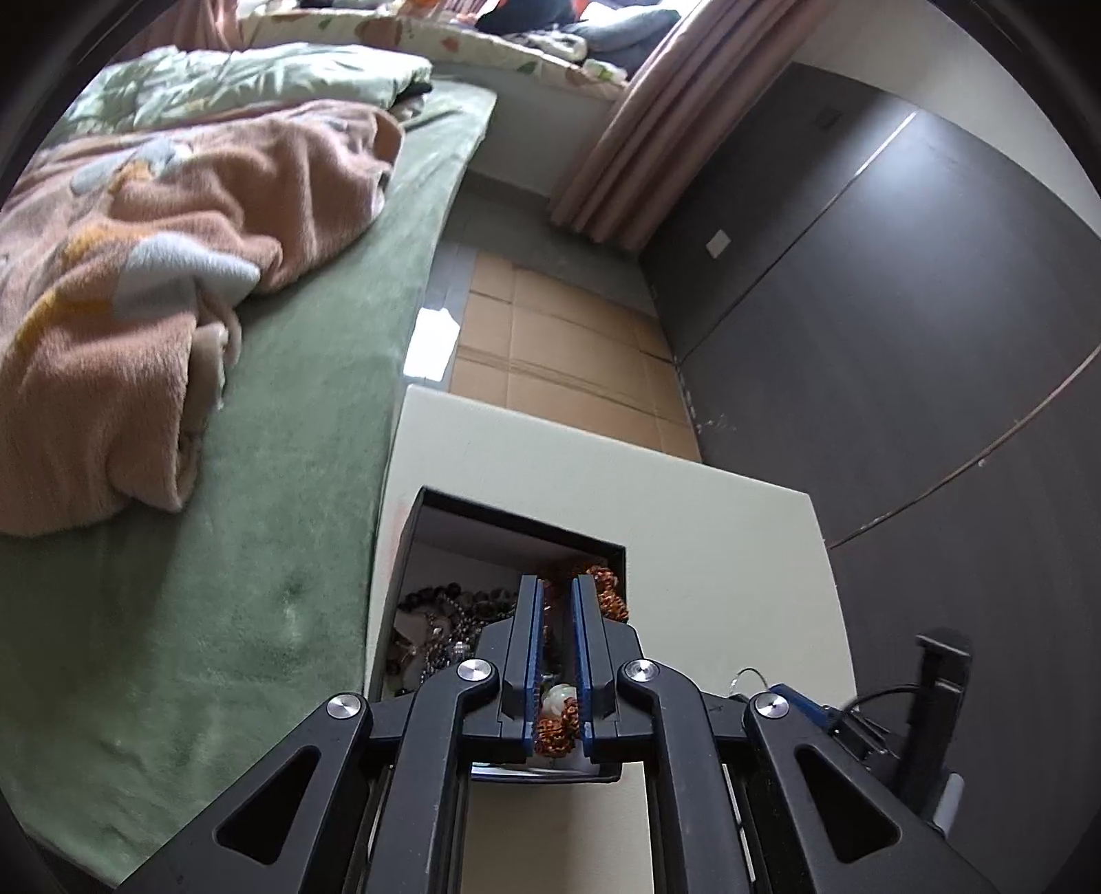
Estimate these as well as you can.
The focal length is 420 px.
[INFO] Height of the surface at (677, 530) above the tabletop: 0 centimeters
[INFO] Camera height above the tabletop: 22 centimeters
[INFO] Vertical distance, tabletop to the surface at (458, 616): 2 centimeters
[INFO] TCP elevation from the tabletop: 10 centimeters
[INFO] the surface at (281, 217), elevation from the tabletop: 5 centimeters
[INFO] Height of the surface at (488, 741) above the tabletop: 14 centimeters
